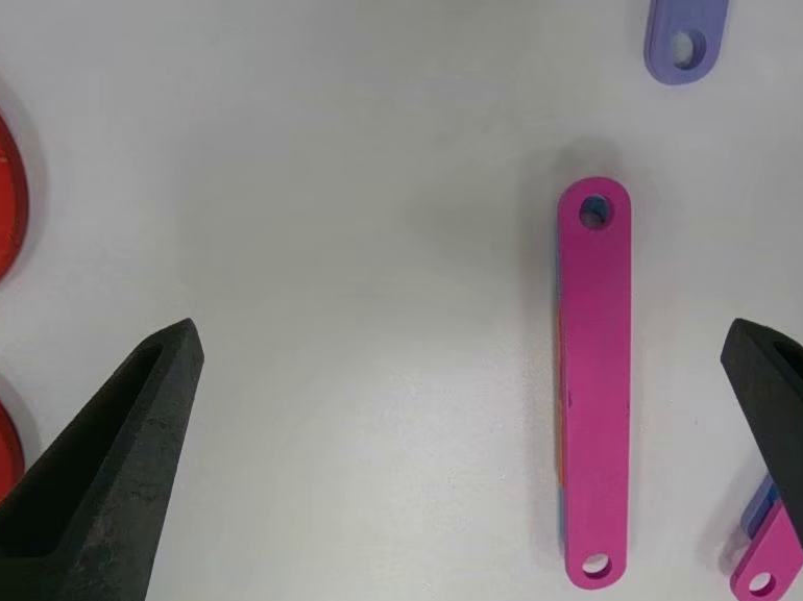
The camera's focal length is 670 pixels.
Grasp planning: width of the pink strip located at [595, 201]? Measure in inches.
It measures about 0.8 inches.
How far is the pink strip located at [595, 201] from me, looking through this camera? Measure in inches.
Looks like 7.3 inches.
